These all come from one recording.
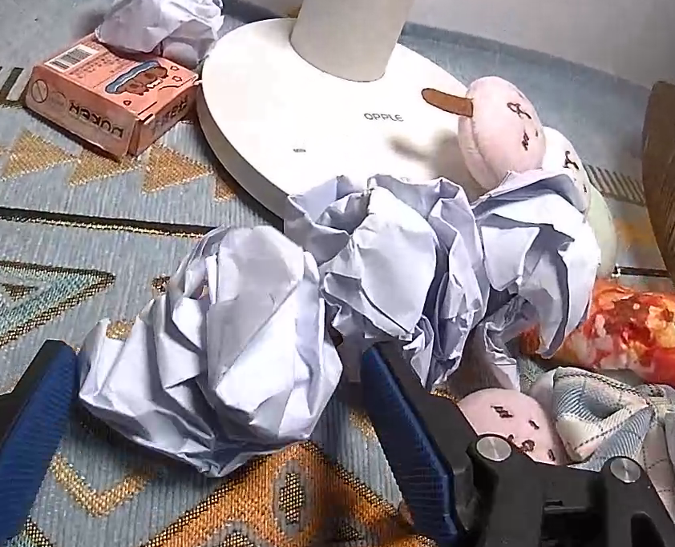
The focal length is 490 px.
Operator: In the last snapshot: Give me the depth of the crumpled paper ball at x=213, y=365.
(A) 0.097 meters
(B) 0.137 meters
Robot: (A)
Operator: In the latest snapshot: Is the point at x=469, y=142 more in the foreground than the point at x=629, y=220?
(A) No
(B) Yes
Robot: (B)
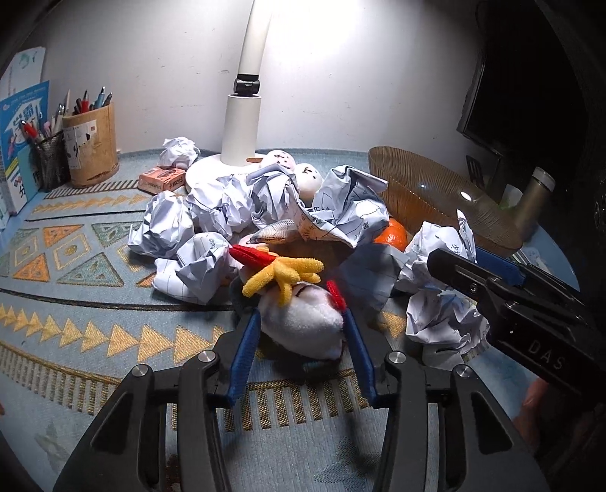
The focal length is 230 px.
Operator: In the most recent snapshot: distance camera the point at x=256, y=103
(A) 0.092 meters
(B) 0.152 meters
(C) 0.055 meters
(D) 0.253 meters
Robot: (D)
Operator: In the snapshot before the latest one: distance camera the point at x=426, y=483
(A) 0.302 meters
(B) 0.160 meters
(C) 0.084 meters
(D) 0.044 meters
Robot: (C)
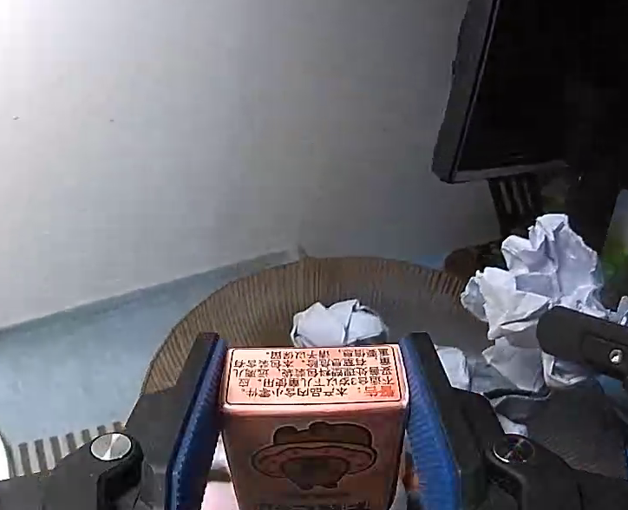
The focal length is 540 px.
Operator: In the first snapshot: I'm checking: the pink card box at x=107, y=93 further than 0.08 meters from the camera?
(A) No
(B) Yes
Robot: (B)
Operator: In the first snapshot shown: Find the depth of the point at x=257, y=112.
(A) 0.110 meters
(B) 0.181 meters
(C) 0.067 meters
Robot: (B)
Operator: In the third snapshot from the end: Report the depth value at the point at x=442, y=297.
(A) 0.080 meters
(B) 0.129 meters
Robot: (B)
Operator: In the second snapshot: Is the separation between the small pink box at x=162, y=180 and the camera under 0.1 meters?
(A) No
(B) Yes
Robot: (A)
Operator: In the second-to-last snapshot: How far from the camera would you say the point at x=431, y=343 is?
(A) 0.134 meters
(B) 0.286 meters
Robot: (A)
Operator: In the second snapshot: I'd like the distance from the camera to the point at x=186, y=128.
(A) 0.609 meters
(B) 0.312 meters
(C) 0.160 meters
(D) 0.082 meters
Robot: (B)
